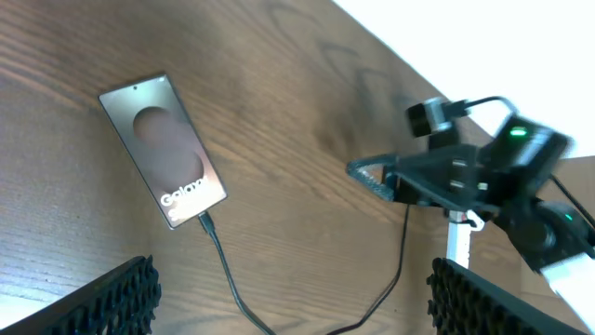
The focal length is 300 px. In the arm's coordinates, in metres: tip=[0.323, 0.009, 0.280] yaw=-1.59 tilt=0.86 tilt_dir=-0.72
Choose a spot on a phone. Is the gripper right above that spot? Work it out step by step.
Phone: at (147, 115)
Where the gripper would land: (137, 231)
Offset right in the image ≈ -0.003 m
Offset up in the image ≈ 0.126 m
Image right, in the arm's axes = (cos(yaw), sin(yaw)) = (cos(-1.59), sin(-1.59)) = (-0.019, -1.000)
Image up, in the arm's axes = (-sin(yaw), cos(yaw)) = (1.000, -0.019)
Move = offset right × image right + offset up × image up = -0.003 × (-0.019, -1.000) + 0.126 × (1.000, -0.019) = (0.126, 0.001) m
Target = tip + move = (0.323, 0.009) + (0.126, 0.001) = (0.449, 0.010) m
Distance to move = √(0.126² + 0.001²) = 0.126 m
Lined up (within 0.02 m)? 0.126 ≥ 0.02, so no
